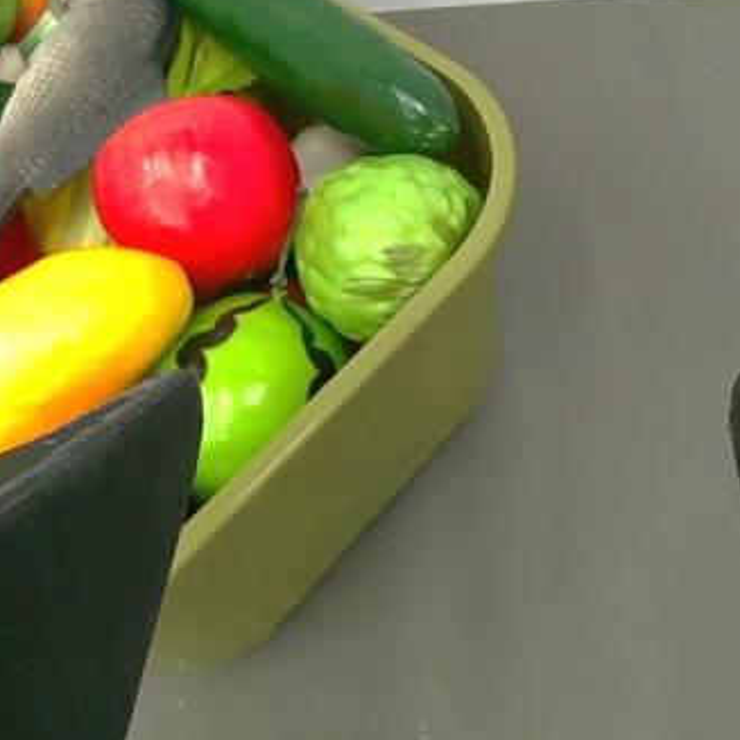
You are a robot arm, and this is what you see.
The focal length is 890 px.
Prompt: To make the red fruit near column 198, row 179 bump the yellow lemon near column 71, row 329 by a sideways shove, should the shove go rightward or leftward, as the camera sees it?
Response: Leftward.

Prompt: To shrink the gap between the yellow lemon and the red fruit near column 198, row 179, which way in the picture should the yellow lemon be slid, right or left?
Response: Right.

